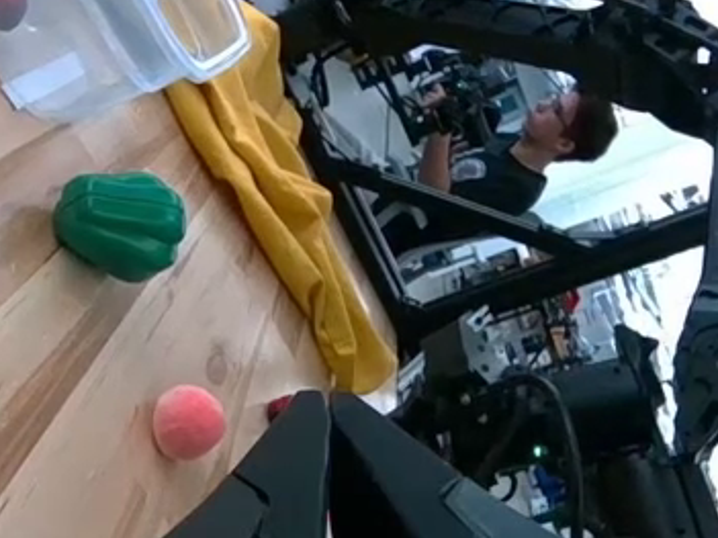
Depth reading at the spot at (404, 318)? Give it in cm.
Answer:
85.1
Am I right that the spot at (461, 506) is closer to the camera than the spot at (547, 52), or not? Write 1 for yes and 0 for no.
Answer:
1
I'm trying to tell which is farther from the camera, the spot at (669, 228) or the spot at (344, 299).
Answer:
spot at (669, 228)
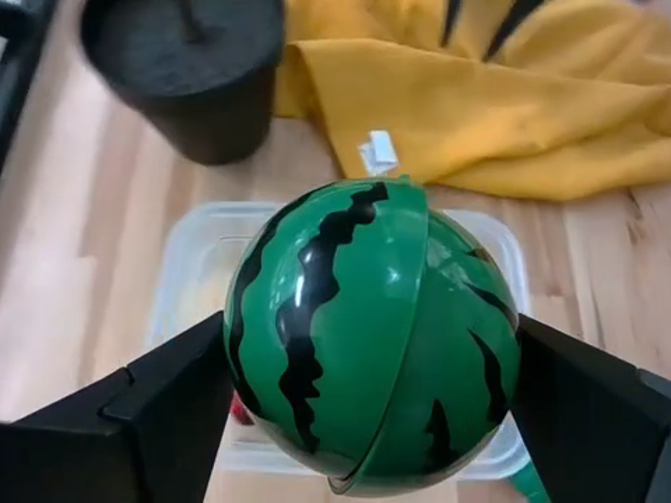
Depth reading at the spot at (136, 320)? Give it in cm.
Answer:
28.8
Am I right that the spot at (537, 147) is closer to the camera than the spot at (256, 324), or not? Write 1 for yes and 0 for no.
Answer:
0
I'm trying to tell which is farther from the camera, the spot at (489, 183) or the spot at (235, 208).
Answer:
spot at (489, 183)
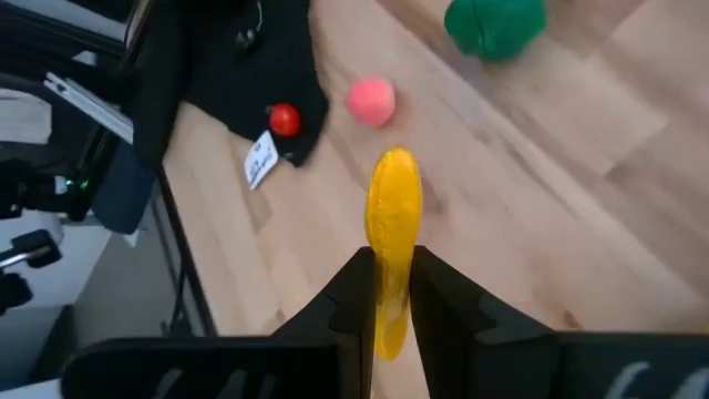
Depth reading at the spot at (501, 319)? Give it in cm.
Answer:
6.3
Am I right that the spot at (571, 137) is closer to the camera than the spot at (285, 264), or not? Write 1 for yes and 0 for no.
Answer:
1
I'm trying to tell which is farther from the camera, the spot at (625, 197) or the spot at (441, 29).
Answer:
spot at (441, 29)
